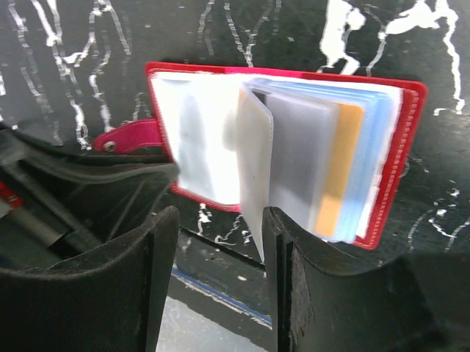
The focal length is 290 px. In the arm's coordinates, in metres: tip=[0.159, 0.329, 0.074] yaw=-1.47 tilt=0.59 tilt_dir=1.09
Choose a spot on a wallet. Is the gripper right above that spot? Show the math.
Wallet: at (309, 144)
Spot straight below the gripper: (263, 163)
Offset right in the image ≈ 0.032 m
Offset up in the image ≈ 0.031 m
Image right, in the arm's axes = (cos(yaw), sin(yaw)) = (cos(-1.47), sin(-1.47)) = (0.101, -0.995)
Image up, in the arm's axes = (-sin(yaw), cos(yaw)) = (0.995, 0.101)
Move = offset right × image right + offset up × image up = 0.032 × (0.101, -0.995) + 0.031 × (0.995, 0.101) = (0.034, -0.029) m
Target = tip + move = (0.159, 0.329) + (0.034, -0.029) = (0.193, 0.300) m
Distance to move = √(0.034² + (-0.029)²) = 0.045 m
Lined up (within 0.02 m)? 0.045 ≥ 0.02, so no
